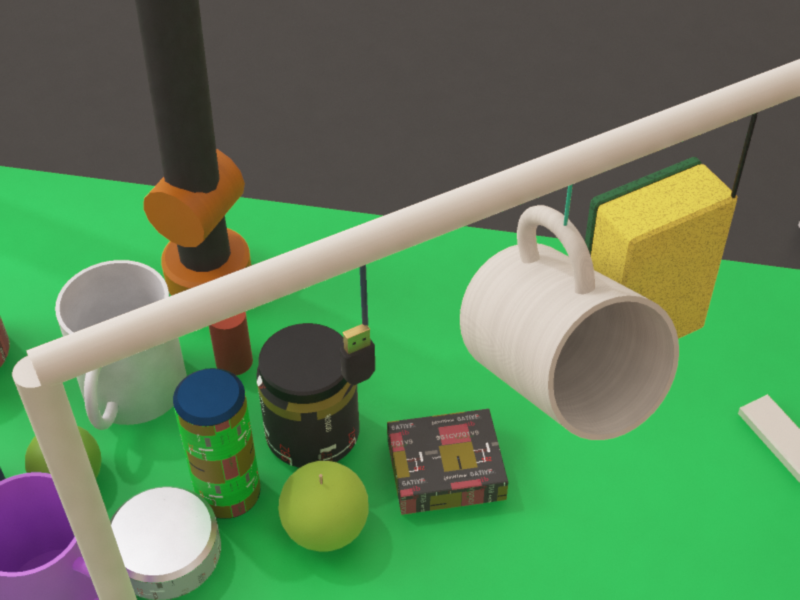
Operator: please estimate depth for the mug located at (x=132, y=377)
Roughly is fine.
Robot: 100 cm.
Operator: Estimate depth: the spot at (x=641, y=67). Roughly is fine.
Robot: 282 cm.
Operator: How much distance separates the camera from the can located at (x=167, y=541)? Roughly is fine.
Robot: 93 cm.
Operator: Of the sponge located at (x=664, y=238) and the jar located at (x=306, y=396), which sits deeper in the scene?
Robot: The jar.
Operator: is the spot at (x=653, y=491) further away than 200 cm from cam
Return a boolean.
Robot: False
